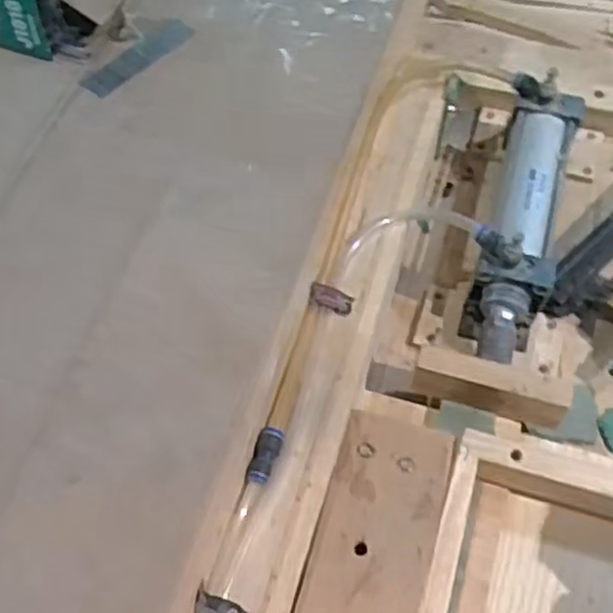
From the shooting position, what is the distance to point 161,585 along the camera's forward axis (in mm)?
412

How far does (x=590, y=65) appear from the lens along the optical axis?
82.6 centimetres

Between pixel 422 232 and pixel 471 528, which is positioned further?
pixel 422 232

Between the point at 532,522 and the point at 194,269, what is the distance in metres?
0.317

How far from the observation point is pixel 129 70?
613 mm

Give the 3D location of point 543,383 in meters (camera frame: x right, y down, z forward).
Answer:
(0.177, 0.058, 0.552)

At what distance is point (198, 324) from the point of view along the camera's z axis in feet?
1.608

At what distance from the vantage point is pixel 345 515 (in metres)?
0.506

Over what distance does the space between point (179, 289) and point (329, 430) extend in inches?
5.85

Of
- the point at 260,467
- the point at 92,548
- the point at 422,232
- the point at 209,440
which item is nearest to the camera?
the point at 92,548

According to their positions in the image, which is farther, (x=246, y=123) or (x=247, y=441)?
(x=246, y=123)

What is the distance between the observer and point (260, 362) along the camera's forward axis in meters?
0.491

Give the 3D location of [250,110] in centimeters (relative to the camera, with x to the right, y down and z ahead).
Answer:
(-4.5, -15.6, 58.3)

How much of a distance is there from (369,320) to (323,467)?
0.124m

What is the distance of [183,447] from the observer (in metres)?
0.447

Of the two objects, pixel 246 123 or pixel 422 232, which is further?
pixel 422 232

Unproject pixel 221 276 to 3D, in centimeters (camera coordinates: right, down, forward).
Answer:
(-5.9, -2.1, 50.8)

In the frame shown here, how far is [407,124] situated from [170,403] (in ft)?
1.187

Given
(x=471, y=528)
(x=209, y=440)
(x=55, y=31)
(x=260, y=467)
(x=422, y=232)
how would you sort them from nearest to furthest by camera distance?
(x=209, y=440)
(x=260, y=467)
(x=471, y=528)
(x=55, y=31)
(x=422, y=232)

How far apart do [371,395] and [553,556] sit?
18.2cm

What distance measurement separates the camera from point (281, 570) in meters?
0.477

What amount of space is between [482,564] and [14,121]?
49.3 cm

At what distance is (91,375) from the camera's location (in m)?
0.469
